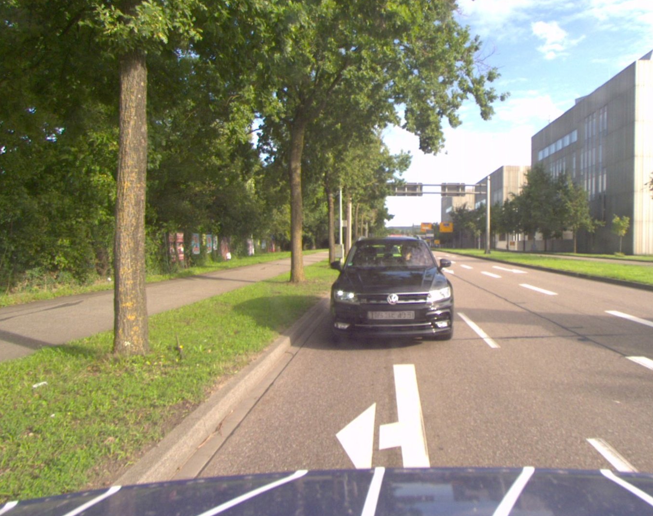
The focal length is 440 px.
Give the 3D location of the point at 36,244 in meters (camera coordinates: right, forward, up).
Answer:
(-6.47, 10.94, 0.31)

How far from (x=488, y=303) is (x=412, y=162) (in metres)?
22.8

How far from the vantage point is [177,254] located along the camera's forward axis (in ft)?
62.6

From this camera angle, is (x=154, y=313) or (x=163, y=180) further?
(x=163, y=180)

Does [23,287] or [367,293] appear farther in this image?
[23,287]

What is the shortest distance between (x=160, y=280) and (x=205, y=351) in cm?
1023

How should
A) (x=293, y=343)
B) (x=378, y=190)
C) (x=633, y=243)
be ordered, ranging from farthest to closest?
(x=633, y=243), (x=378, y=190), (x=293, y=343)

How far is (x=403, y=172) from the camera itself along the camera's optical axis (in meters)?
32.1

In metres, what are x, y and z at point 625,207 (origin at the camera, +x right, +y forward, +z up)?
(37.79, 50.92, 6.35)

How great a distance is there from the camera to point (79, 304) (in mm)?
10837

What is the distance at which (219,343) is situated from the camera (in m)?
7.04

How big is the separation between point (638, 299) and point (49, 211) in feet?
48.7

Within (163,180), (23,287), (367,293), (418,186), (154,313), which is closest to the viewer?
(367,293)

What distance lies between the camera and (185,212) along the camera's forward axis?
20481mm

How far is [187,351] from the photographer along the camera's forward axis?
6414mm

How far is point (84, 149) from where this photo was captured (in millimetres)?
10297

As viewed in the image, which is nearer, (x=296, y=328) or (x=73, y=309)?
(x=296, y=328)

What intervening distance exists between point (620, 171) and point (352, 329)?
60445 mm

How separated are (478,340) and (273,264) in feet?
68.2

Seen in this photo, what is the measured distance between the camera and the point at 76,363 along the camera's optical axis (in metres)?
6.08

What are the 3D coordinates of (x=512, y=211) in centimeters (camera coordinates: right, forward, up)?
(3110, 6946, 764)

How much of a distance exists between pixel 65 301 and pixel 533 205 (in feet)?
190

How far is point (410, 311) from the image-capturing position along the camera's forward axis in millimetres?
5917
